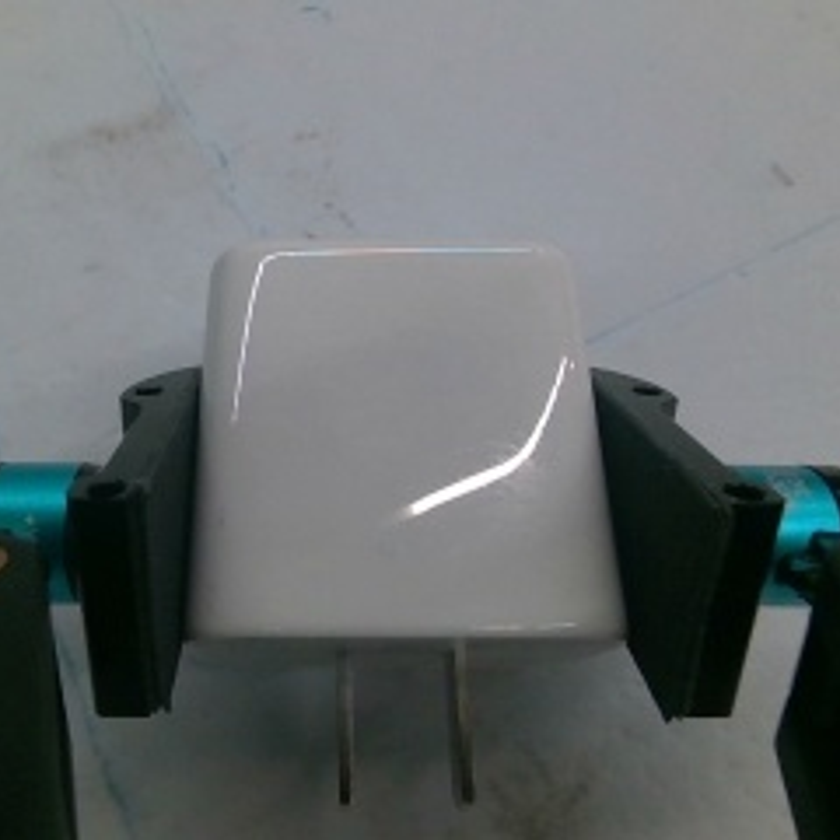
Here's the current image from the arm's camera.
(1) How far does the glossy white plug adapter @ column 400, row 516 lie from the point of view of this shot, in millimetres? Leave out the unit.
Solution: 77
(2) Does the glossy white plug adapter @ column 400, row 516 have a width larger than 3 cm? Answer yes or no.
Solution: yes
